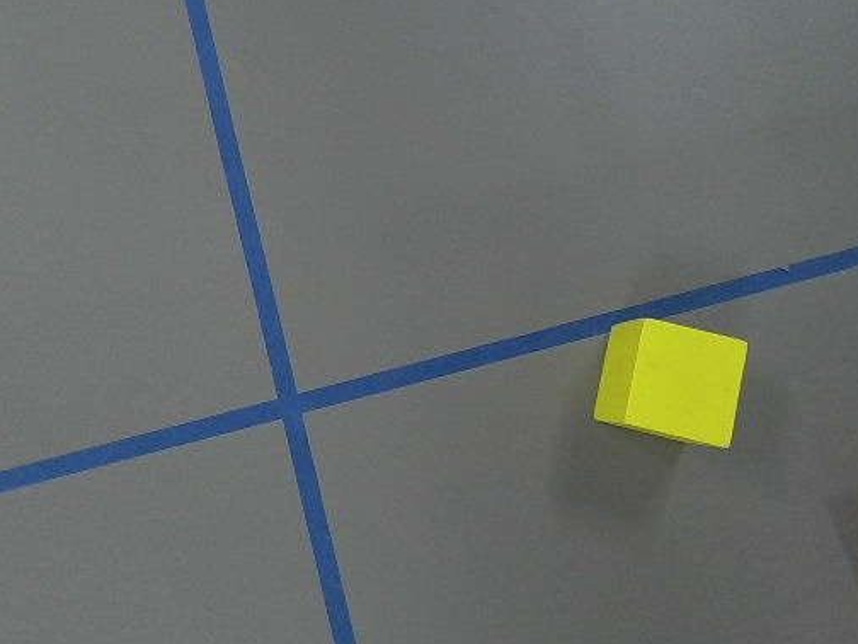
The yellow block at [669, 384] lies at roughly 356 millimeters from the camera.
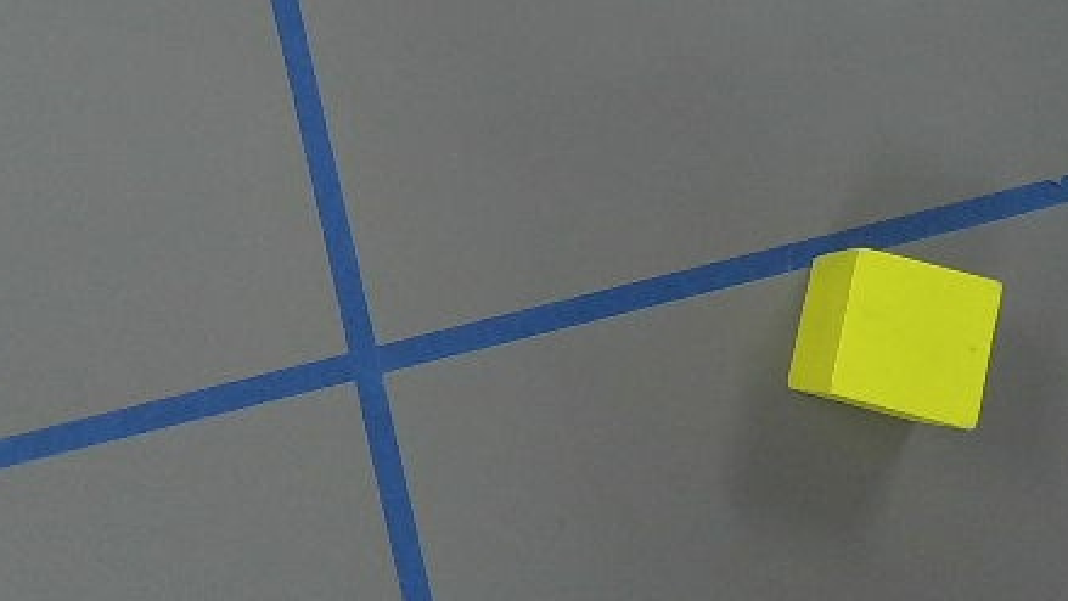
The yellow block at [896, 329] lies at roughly 366 millimeters from the camera.
